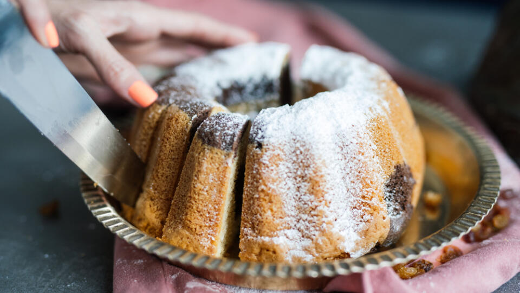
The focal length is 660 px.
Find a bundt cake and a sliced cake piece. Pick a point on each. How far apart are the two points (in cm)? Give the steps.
Bundt cake: at (286, 153), depth: about 39.8 cm
Sliced cake piece: at (209, 188), depth: about 40.0 cm
Offset in the image plane: about 5.1 cm
Depth offset = 40.0 - 39.8 = 0.2 cm
Total distance = sqrt(offset in the image plane^2 + depth offset^2) = sqrt(5.1^2 + 0.2^2) = 5.1 cm
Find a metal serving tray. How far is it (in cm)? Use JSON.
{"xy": [422, 235], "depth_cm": 45.0}
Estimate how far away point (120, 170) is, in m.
0.426
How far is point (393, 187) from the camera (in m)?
0.418
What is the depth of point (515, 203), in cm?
45.7
